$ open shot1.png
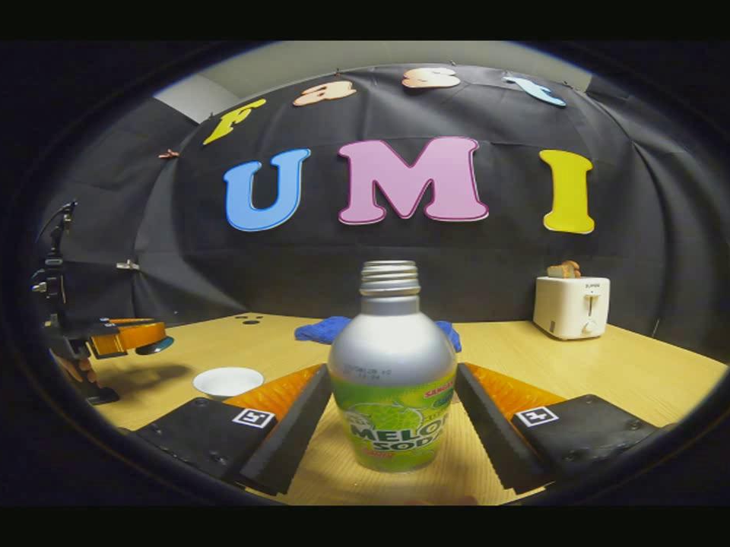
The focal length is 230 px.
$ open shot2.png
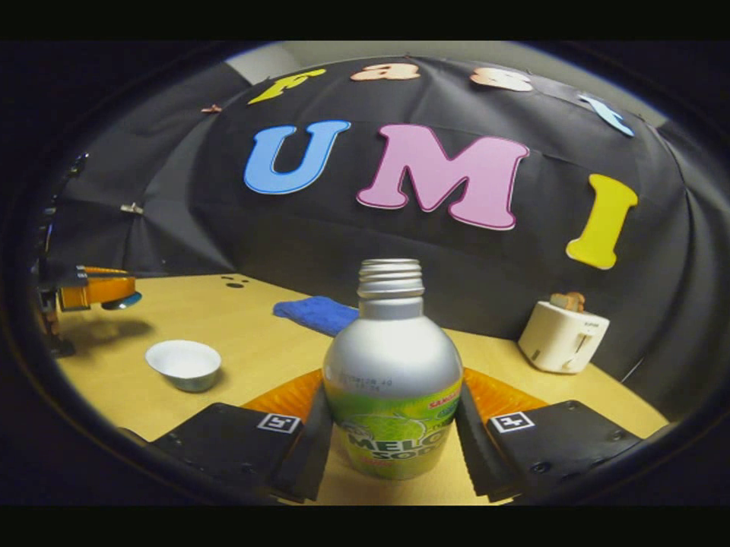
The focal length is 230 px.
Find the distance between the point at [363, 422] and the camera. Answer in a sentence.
From the look of it, the point at [363, 422] is 3.2 inches from the camera.

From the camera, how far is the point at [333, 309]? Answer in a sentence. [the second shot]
Along the camera's viewing axis, the point at [333, 309] is 20.3 inches out.

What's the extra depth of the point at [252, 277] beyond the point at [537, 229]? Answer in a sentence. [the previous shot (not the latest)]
Compared with the point at [537, 229], the point at [252, 277] is farther from the lens by 8.5 inches.

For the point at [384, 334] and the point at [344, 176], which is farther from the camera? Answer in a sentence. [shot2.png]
Comparing the point at [344, 176] and the point at [384, 334], the more distant object is the point at [344, 176].

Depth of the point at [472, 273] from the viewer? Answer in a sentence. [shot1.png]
The estimated depth of the point at [472, 273] from the camera is 20.1 inches.

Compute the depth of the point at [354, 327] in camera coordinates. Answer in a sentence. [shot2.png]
The picture puts the point at [354, 327] at a depth of 4.1 inches.

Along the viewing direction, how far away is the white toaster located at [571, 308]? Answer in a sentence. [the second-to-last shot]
Relative to the camera, the white toaster located at [571, 308] sits at a depth of 11.7 inches.

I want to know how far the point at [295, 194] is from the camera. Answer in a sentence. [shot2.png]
Relative to the camera, the point at [295, 194] sits at a depth of 21.5 inches.

